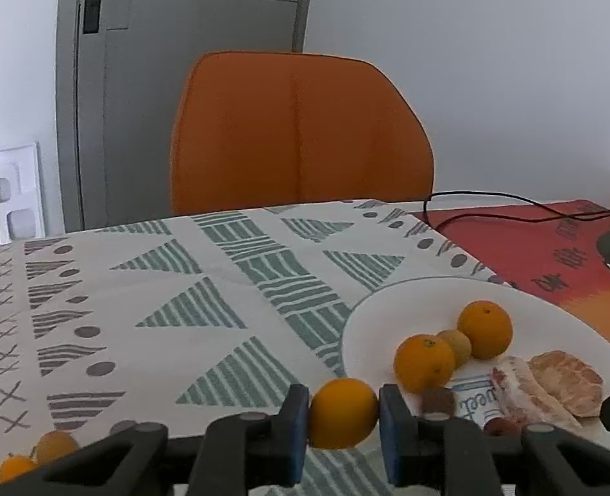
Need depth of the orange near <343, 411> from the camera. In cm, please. 13.3
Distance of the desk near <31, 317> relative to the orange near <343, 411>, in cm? 28.6
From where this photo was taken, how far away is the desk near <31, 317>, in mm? 316
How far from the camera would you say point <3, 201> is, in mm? 1385
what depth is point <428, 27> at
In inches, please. 44.5
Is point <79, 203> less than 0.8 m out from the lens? Nope.
